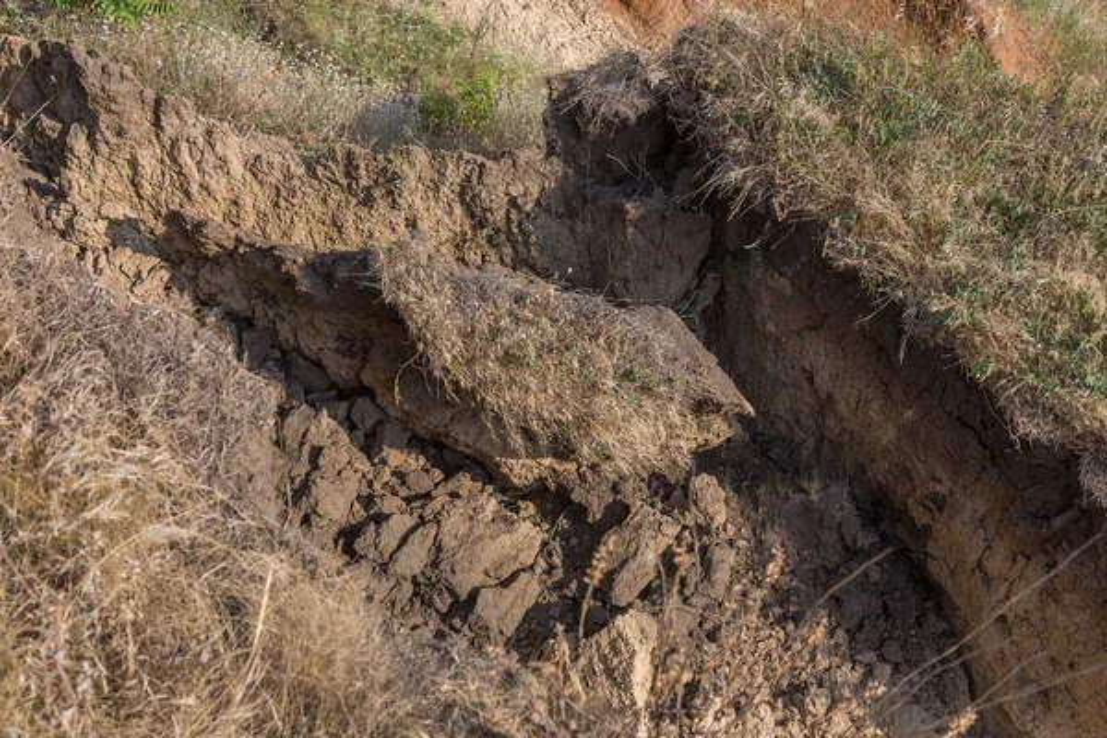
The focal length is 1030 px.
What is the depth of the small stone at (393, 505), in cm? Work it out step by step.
Opposite edges: (376, 506), (406, 504)
True span ≈ 12.2 cm
Span in the image = √((406 − 376)² + (506 − 504)²) = 30 px
Depth = focal length × true span ÷ span in the image = 1030 × 12.2 ÷ 30 = 418.9 cm
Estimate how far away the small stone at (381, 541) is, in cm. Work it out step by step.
Opposite edges: (404, 513), (367, 560)
True span ≈ 23.6 cm
Span in the image = √((404 − 367)² + (560 − 513)²) = 60 px
Depth = focal length × true span ÷ span in the image = 1030 × 23.6 ÷ 60 = 405.1 cm
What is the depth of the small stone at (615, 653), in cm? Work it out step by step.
Opposite edges: (632, 608), (632, 709)
True span ≈ 37.9 cm
Span in the image = 709 − 608 = 101 px
Depth = focal length × true span ÷ span in the image = 1030 × 37.9 ÷ 101 = 386.5 cm
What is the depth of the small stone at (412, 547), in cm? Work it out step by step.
Opposite edges: (435, 524), (394, 576)
True span ≈ 26.2 cm
Span in the image = √((435 − 394)² + (576 − 524)²) = 66 px
Depth = focal length × true span ÷ span in the image = 1030 × 26.2 ÷ 66 = 408.9 cm
